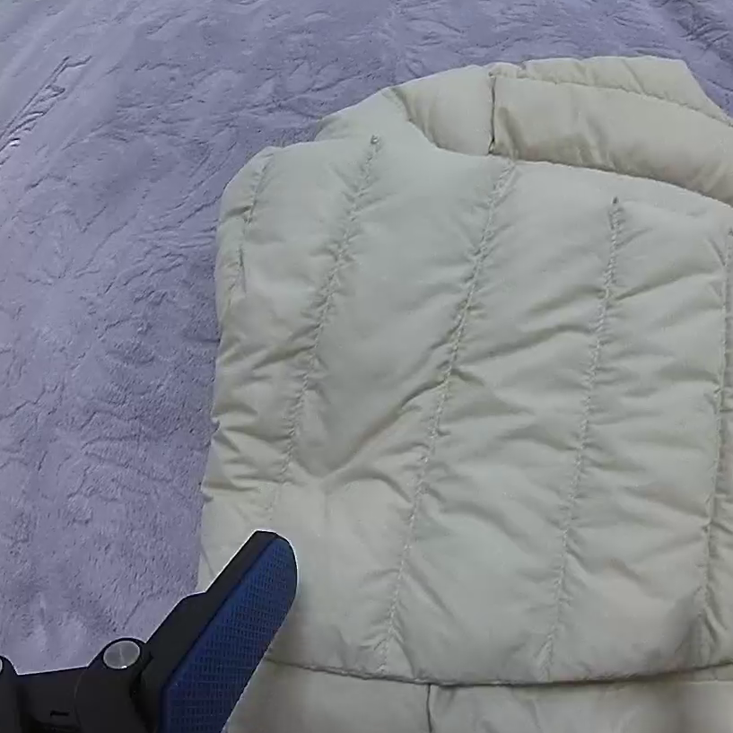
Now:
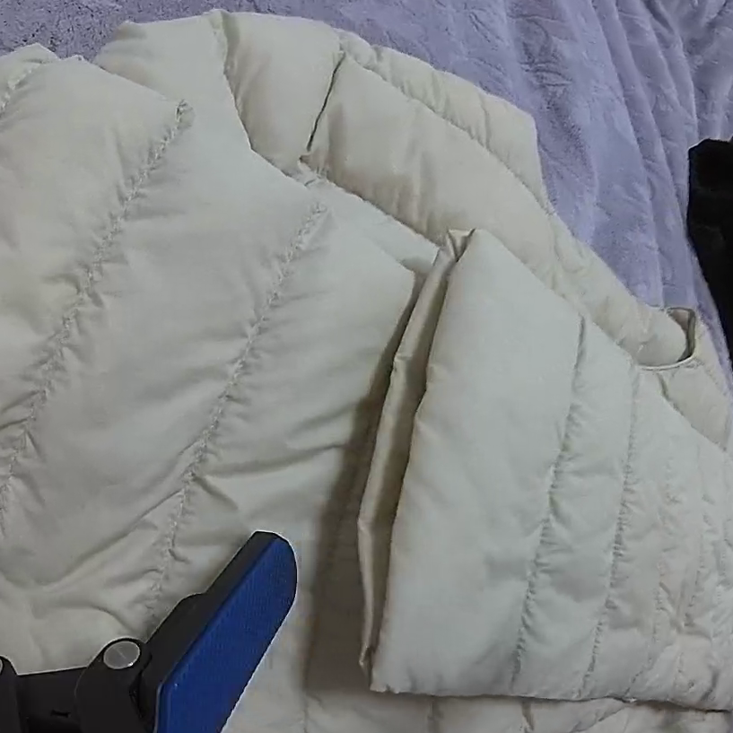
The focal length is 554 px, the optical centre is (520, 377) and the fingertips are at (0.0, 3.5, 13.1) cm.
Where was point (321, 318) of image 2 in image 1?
[527, 232]
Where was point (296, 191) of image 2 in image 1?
[483, 161]
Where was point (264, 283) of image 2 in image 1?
[473, 223]
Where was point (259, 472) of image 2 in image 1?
[500, 355]
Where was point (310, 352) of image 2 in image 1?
[524, 257]
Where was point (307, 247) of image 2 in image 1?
[504, 194]
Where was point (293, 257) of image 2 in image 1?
[495, 204]
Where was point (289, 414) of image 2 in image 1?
[517, 306]
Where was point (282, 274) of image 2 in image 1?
[488, 217]
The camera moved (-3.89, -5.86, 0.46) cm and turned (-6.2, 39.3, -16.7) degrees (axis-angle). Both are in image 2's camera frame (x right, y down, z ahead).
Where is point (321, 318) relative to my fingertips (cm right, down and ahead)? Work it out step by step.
In image 1: (527, 232)
Lens distortion: small
With the camera's turn undone = (527, 232) rotated by (6.2, -39.3, 16.7) degrees = (149, 63)
Disparity in y = 63 - 318 = -255 px
Pixels from centre = 63 - 377 = -314 px
Depth = (focal length * move down - pixels from centre * move ahead) / disparity = (554 * (-5.86) - (-314) * 0.46) / (-255) = (-3246.44 - (-144.44)) / (-255) = -3102 / (-255) = 12.2 cm
Right of the camera ≈ -4.6 cm
Down from the camera ≈ -1.4 cm
From the fingertips = (right, down, depth) - fingertips = (-4.6, -1.4, 12.2) - (0.0, 3.5, 13.1) = (-4.6, -4.9, -0.9) cm
Between the fingers? no
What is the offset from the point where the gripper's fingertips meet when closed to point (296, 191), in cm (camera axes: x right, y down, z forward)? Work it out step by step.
In image 1: (483, 161)
Lens distortion: large, but it has little effect on this depth
With the camera's turn undone = (483, 161) rotated by (6.2, -39.3, 16.7) degrees = (108, -66)
Disparity in y = -66 - 191 = -257 px
Pixels from centre = -66 - 377 = -443 px
Depth = (focal length * move down - pixels from centre * move ahead) / disparity = (554 * (-5.86) - (-443) * 0.46) / (-257) = (-3246.44 - (-203.78)) / (-257) = -3042.66 / (-257) = 11.8 cm
Right of the camera ≈ -5.3 cm
Down from the camera ≈ -4.4 cm
From the fingertips = (right, down, depth) - fingertips = (-5.3, -4.4, 11.8) - (0.0, 3.5, 13.1) = (-5.3, -7.9, -1.3) cm
Between the fingers? no
